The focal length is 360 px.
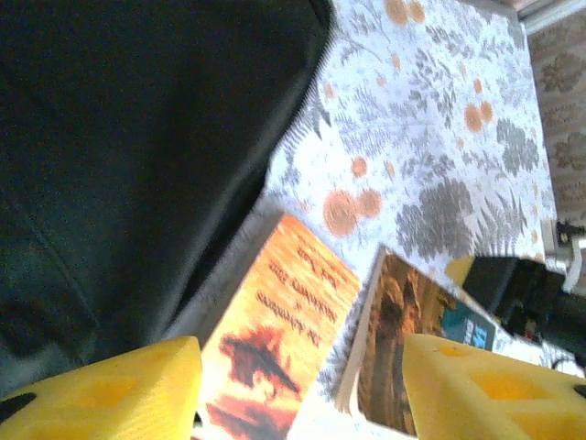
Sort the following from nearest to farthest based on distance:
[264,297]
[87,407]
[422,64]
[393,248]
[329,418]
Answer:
[87,407] → [264,297] → [329,418] → [393,248] → [422,64]

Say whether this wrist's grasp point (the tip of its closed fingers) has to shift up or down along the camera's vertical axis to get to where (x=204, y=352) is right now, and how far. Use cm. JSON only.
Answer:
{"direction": "down", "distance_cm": 5.4}

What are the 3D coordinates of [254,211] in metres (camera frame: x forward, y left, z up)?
(0.296, 0.035, 0.008)

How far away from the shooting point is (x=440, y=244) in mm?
426

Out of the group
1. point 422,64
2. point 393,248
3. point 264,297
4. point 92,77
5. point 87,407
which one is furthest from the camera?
point 422,64

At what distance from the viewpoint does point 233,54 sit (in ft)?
0.540

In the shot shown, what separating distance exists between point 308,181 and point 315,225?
0.134 feet

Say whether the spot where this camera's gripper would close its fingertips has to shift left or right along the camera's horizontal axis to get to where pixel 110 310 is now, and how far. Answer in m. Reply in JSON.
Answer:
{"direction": "left", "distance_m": 0.083}

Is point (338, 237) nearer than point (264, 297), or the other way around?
point (264, 297)

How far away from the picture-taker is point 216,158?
0.537 ft

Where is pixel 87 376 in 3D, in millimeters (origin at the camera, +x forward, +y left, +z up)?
(71, 42, -31)

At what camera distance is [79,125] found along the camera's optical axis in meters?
0.151

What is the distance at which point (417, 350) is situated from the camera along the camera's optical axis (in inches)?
3.30

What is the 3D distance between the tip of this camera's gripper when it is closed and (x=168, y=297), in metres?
0.086

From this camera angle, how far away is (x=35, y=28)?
0.468ft

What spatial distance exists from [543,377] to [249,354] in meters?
0.216

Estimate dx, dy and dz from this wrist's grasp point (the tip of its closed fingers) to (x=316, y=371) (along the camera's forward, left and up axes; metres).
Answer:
(0.195, -0.015, -0.088)

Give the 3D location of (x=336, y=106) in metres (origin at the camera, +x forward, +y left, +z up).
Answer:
(0.356, -0.040, 0.114)

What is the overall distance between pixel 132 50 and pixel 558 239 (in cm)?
39.6

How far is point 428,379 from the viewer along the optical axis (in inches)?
3.06

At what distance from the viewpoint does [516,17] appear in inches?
23.65

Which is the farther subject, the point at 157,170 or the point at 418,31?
the point at 418,31

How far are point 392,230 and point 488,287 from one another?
0.348 ft

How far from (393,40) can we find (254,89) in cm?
32.0

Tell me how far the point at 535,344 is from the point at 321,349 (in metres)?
0.217

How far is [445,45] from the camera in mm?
473

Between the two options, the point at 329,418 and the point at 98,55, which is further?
the point at 329,418
